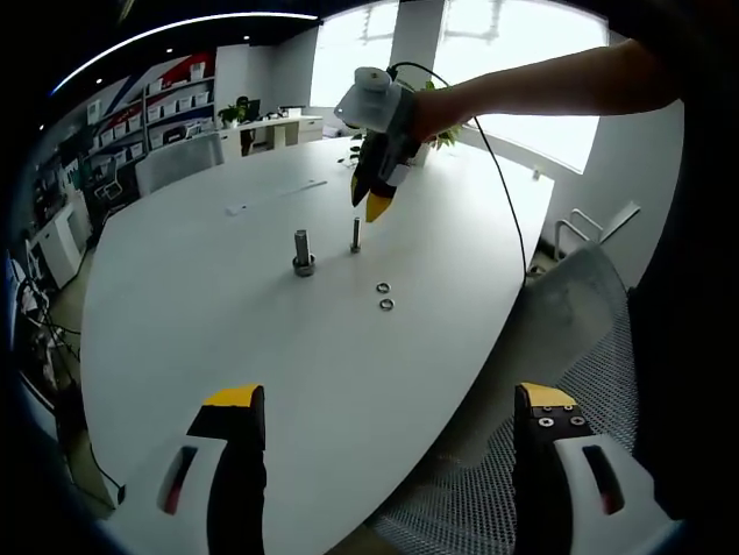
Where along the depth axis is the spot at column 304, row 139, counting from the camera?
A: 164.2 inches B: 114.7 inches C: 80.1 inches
B: 114.7 inches
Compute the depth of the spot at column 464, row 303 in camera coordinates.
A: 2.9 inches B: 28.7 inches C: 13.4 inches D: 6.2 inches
C: 13.4 inches
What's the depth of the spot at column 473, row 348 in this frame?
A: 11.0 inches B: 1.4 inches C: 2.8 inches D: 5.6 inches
A: 11.0 inches
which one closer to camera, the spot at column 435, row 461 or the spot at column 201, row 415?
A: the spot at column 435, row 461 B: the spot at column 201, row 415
B: the spot at column 201, row 415
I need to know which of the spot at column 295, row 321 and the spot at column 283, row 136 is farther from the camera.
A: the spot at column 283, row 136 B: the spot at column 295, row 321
A: the spot at column 283, row 136
